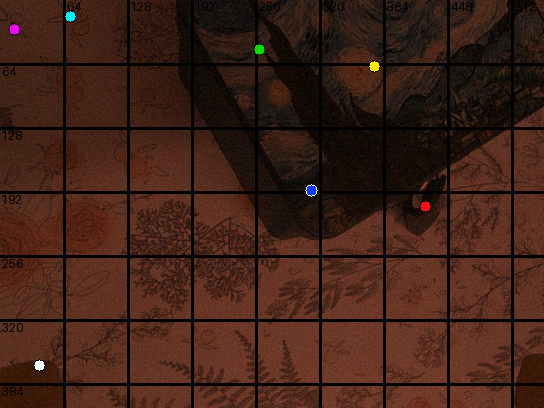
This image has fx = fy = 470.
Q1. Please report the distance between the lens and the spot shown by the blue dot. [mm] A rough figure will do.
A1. 201

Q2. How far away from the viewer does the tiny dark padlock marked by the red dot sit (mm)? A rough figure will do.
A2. 262

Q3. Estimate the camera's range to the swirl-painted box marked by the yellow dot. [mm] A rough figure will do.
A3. 215

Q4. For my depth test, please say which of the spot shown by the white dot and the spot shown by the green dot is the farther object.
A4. spot shown by the green dot

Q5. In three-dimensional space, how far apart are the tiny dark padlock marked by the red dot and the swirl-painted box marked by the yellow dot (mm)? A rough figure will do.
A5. 90

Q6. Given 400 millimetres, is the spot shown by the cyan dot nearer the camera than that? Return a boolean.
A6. true

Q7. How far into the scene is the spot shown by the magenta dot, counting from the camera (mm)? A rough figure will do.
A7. 255

